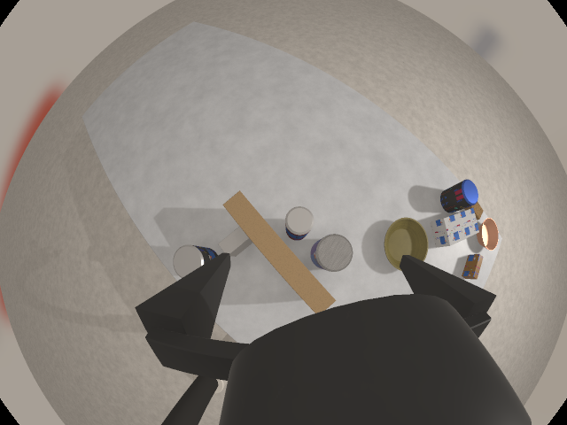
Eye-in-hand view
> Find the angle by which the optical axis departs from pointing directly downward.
about 12 deg
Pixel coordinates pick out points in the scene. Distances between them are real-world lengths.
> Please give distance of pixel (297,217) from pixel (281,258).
about 8 cm
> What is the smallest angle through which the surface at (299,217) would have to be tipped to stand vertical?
about 90 deg
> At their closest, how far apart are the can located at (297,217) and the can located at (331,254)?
about 3 cm
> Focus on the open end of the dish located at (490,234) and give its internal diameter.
about 11 cm
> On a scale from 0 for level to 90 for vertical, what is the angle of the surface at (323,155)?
about 0 deg
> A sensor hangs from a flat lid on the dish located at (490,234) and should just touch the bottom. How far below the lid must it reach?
about 3 cm
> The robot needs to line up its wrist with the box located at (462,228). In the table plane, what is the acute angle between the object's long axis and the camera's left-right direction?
about 12 deg
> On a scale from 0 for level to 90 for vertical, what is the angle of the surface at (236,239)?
about 0 deg
